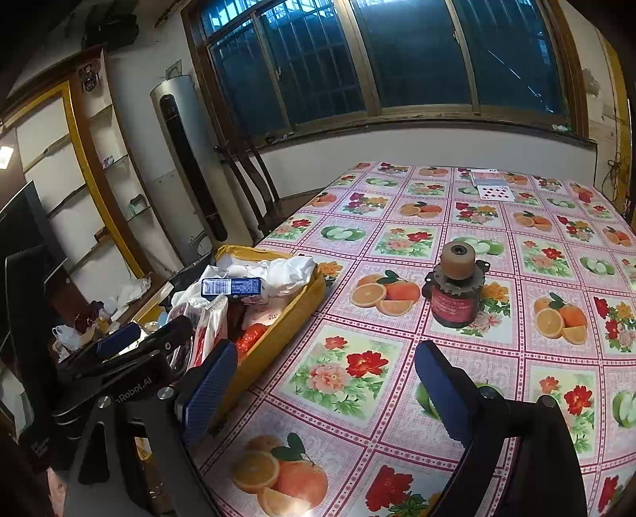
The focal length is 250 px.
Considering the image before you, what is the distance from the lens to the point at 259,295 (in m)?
0.26

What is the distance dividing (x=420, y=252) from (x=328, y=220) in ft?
0.71

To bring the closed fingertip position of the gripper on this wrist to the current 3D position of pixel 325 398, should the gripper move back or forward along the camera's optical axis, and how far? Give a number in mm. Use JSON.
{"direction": "forward", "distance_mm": 87}

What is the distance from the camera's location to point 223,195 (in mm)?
1831

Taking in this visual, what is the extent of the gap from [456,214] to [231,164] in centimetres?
110.8

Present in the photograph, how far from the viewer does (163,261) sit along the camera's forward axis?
183.2 cm

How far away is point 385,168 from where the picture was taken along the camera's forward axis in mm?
682

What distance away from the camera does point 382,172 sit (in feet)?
2.17

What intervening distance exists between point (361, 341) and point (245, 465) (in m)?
0.18

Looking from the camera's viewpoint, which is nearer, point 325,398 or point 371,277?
point 325,398

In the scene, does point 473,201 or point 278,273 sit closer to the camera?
point 278,273

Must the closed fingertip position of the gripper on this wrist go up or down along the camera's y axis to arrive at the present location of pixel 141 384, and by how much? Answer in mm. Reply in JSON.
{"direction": "down", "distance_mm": 23}

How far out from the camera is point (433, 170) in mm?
623

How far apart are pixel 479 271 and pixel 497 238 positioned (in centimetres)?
17.8

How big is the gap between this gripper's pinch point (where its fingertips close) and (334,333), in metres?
0.16

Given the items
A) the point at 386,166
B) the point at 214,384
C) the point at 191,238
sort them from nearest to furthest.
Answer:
1. the point at 214,384
2. the point at 386,166
3. the point at 191,238

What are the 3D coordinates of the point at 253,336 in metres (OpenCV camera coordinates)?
(-0.074, 0.065, 0.241)

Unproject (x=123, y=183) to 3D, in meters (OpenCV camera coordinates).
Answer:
(-1.622, -0.727, 1.378)

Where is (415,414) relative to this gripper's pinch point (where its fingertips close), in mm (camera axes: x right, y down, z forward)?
(79, 87, 50)

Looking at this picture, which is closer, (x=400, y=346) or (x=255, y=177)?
(x=400, y=346)

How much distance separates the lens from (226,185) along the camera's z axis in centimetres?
185.4

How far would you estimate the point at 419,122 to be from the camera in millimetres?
1099

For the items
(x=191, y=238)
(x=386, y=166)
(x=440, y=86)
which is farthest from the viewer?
(x=191, y=238)

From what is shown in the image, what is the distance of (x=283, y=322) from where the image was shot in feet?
0.85

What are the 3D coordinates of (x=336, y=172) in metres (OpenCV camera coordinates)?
(0.080, -0.684, 1.552)

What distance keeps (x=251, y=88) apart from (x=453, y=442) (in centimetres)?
219.8

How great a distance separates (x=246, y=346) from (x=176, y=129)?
1912 mm
